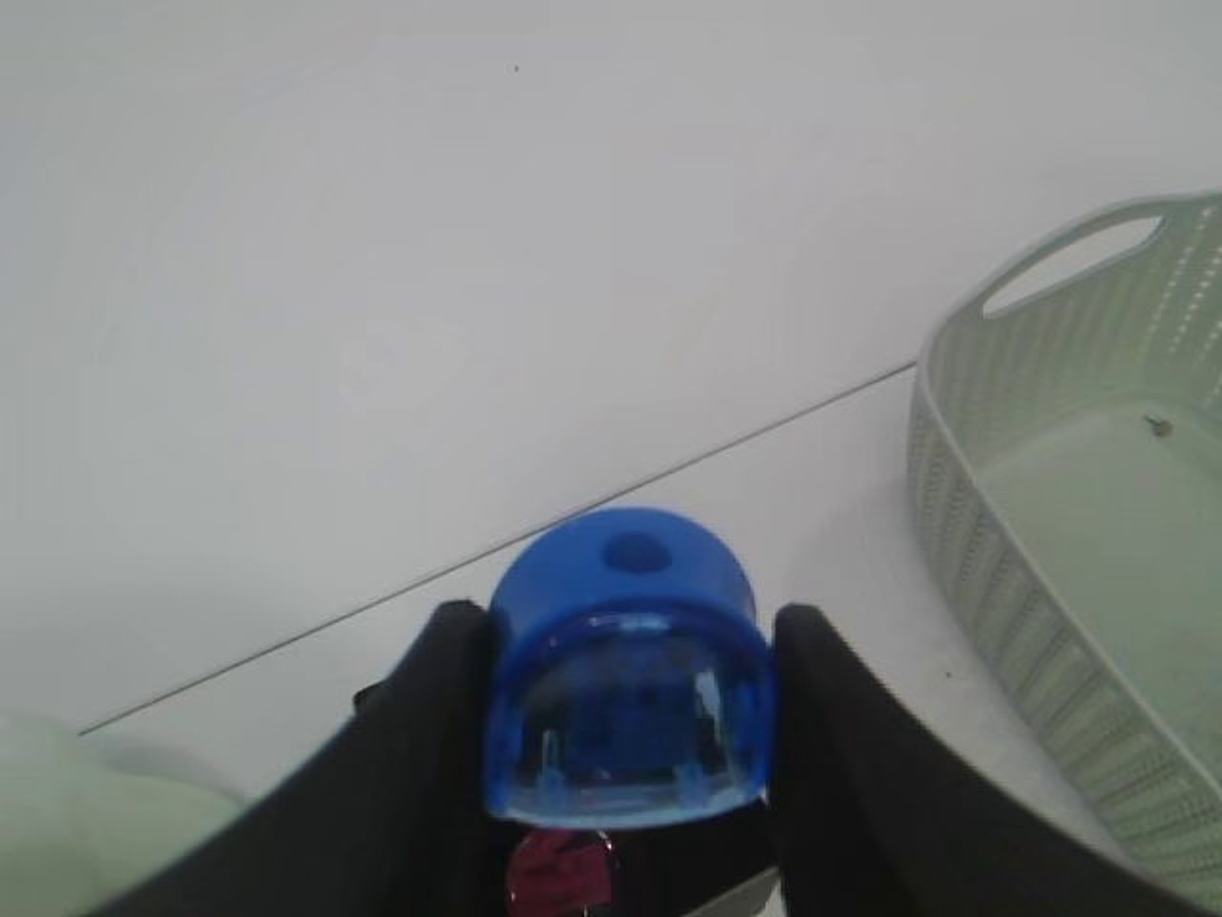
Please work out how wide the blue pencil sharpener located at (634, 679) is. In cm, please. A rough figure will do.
Maybe 3cm.
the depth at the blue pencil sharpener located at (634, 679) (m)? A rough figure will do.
Its depth is about 0.10m.
